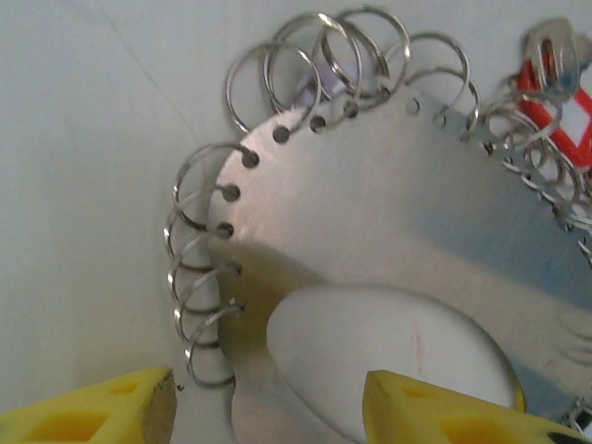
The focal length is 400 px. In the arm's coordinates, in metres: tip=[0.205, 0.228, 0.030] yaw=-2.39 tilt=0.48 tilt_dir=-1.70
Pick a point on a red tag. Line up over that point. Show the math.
Red tag: pixel (573, 136)
Where the gripper would land: (245, 355)
Gap right in the image ≈ 0.122 m
Gap up in the image ≈ 0.063 m
Image right, in the arm's axes = (cos(yaw), sin(yaw)) = (cos(-2.39), sin(-2.39)) = (-0.731, -0.683)
Image up, in the arm's axes = (-sin(yaw), cos(yaw)) = (0.683, -0.731)
Move = gap right × image right + gap up × image up = 0.122 × (-0.731, -0.683) + 0.063 × (0.683, -0.731) = (-0.046, -0.129) m
New position = tip + move = (0.205, 0.228) + (-0.046, -0.129) = (0.159, 0.099) m
Distance to move = √((-0.046)² + (-0.129)²) = 0.137 m
Already lined up (within 0.02 m)? 0.137 ≥ 0.02, so no
